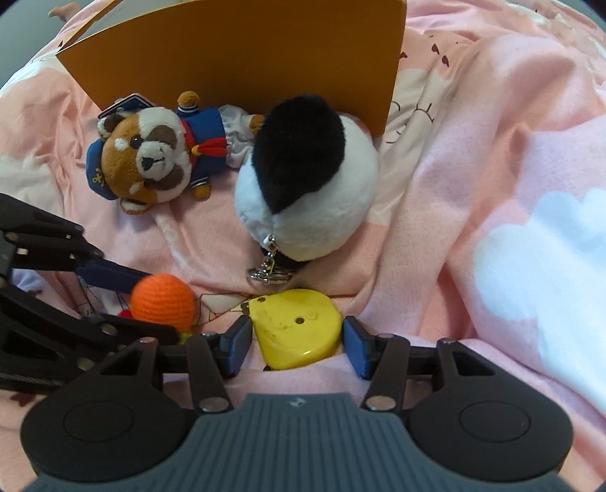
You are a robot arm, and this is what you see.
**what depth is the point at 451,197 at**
about 13.0 cm

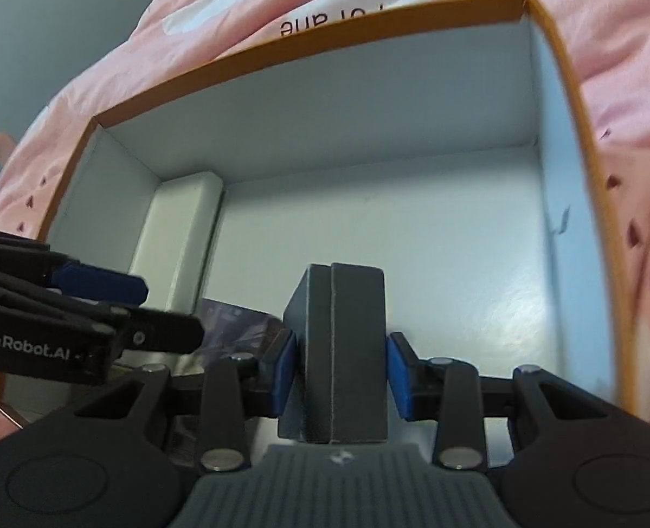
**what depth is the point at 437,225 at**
about 23.4 cm

